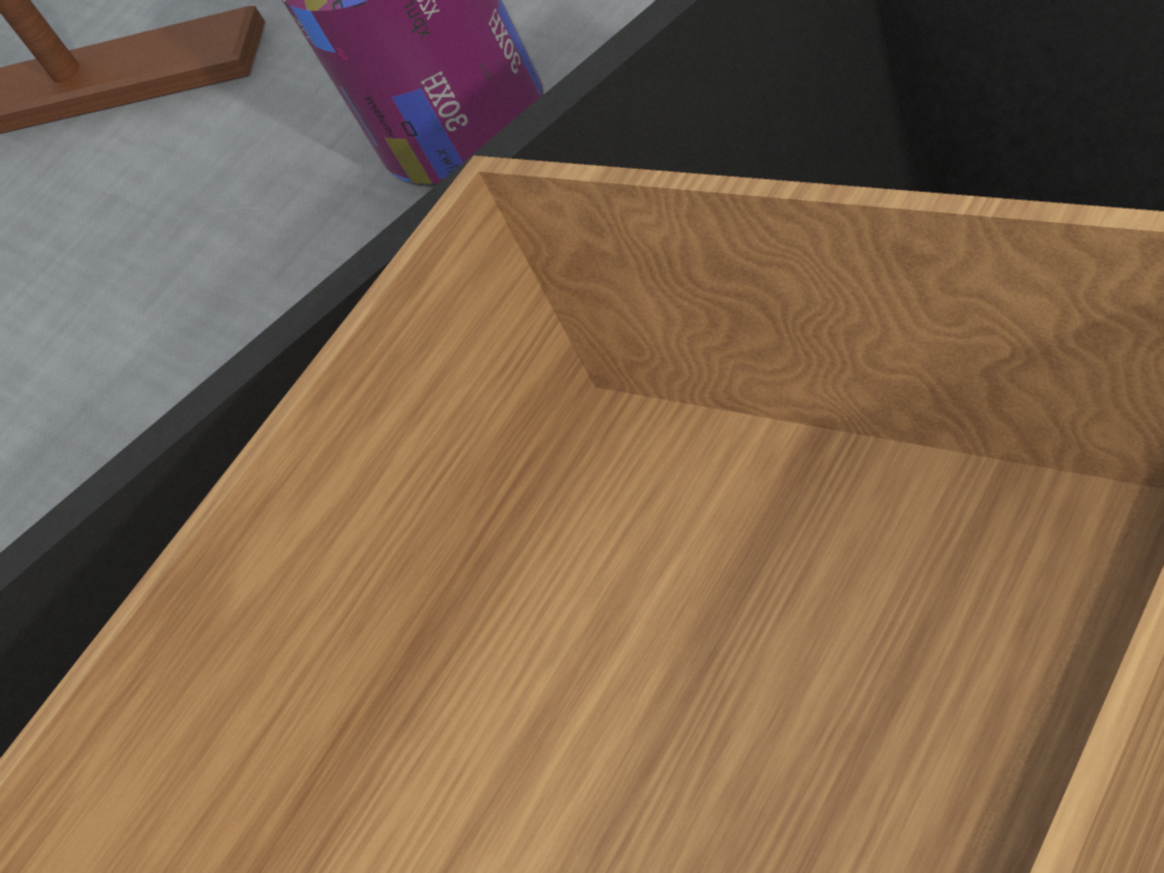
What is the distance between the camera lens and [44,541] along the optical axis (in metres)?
0.349

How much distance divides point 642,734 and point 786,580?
0.133 feet

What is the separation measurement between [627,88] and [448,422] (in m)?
0.090

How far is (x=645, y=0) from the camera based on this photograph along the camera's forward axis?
58.1cm

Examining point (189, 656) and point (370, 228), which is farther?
point (370, 228)

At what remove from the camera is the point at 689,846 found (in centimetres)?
29.3

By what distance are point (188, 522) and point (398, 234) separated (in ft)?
0.309

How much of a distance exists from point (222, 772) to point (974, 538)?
0.474ft

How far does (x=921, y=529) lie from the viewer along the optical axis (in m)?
0.320

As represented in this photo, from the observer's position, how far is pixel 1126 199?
1.285ft

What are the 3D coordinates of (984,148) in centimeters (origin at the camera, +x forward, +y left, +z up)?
(42.8, -10.1, 7.2)

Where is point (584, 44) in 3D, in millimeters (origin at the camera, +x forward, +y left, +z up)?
(579, -1, 134)

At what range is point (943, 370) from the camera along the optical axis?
31.2cm

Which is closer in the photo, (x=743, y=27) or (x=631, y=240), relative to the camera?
(x=631, y=240)

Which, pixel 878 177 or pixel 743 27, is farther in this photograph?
pixel 878 177

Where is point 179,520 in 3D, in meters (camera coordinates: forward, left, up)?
(0.364, 0.086, -0.018)

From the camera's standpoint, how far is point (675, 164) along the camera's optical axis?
40.0 cm

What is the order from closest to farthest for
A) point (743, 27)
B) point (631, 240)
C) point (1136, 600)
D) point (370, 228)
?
point (1136, 600) < point (631, 240) < point (743, 27) < point (370, 228)

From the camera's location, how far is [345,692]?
333 millimetres

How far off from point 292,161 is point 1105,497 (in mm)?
366

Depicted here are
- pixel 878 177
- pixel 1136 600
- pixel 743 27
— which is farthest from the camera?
pixel 878 177

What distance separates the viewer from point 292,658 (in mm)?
320

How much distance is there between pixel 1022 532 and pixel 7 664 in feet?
0.682
